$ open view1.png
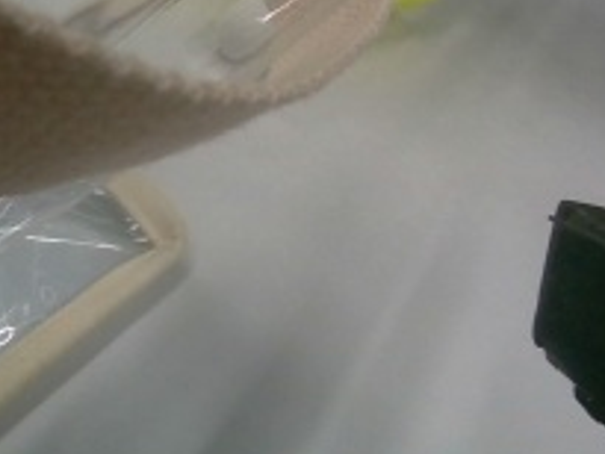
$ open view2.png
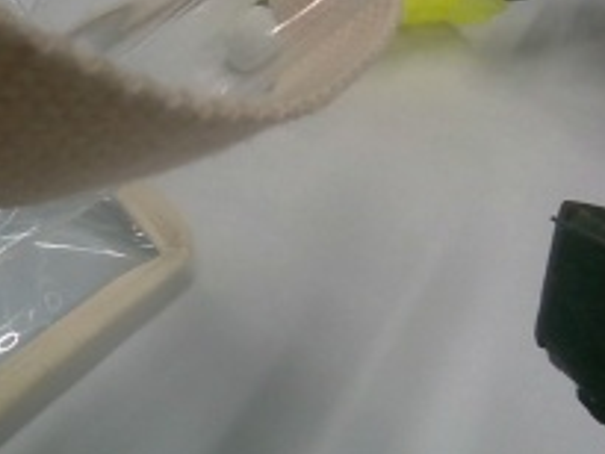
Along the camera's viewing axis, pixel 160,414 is 15.3 centimeters out.
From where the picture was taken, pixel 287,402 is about 16.7 centimeters away.
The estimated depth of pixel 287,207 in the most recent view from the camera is 21.2 centimeters.
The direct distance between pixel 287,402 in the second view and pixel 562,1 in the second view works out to 31.4 centimeters.
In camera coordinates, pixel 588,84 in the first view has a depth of 32.3 centimeters.
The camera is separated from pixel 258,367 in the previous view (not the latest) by 16.9 centimeters.
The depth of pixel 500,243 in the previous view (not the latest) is 23.0 centimeters.
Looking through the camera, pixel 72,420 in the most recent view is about 14.4 centimeters away.
